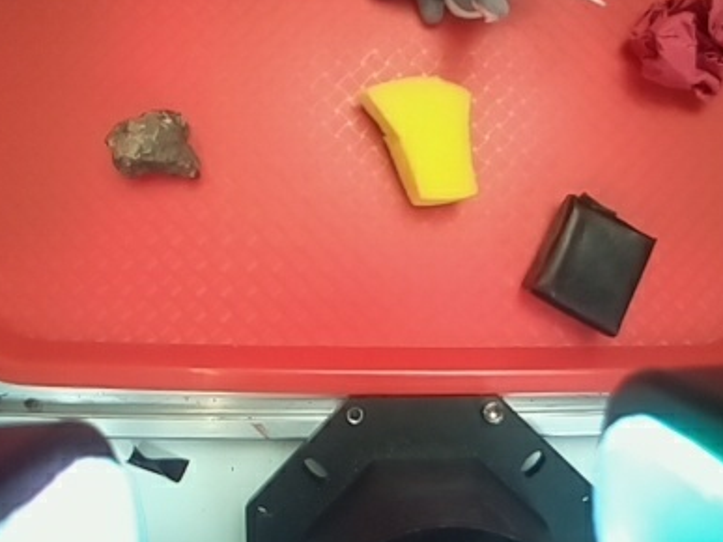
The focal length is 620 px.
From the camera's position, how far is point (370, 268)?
28.2 centimetres

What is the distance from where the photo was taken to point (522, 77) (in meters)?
0.281

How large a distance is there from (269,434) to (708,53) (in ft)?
0.857

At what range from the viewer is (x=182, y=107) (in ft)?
0.917

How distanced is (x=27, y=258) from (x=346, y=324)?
0.148m

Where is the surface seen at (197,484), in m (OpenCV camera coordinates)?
(-0.073, 0.095, 0.281)

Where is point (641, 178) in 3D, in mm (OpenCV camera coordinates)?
(132, -43, 282)

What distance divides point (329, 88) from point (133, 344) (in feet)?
0.480

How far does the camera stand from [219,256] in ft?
0.922

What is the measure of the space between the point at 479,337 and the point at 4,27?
0.266 metres

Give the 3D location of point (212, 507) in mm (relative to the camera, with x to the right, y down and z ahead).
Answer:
(-67, 105, 282)

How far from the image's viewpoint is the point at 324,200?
28.1 centimetres

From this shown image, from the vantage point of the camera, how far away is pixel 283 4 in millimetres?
279

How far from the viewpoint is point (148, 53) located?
27.9 centimetres

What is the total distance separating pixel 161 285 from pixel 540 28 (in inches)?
8.38

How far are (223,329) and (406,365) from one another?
0.274ft

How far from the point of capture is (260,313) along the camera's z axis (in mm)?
282

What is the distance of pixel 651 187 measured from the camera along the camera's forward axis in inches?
11.12
